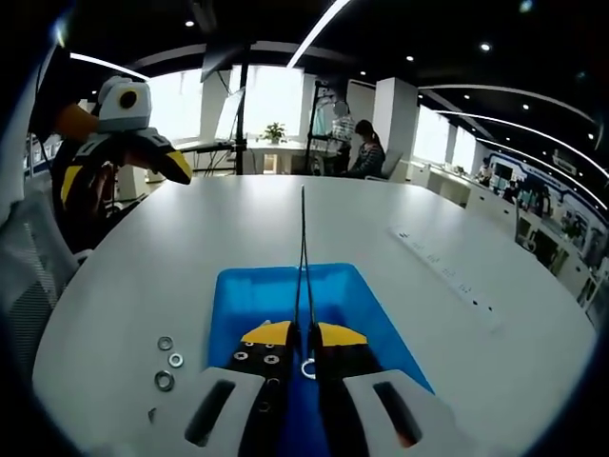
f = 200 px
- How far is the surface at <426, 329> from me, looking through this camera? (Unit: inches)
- 6.7 inches.
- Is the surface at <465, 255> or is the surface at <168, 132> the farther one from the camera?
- The surface at <168, 132>.
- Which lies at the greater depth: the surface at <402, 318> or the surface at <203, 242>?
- The surface at <203, 242>.
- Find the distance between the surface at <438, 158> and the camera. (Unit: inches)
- 173.0 inches.
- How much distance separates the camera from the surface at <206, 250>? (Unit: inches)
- 10.3 inches.
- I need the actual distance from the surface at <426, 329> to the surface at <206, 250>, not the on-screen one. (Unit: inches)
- 11.7 inches.
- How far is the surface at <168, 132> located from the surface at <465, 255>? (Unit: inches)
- 192.3 inches.
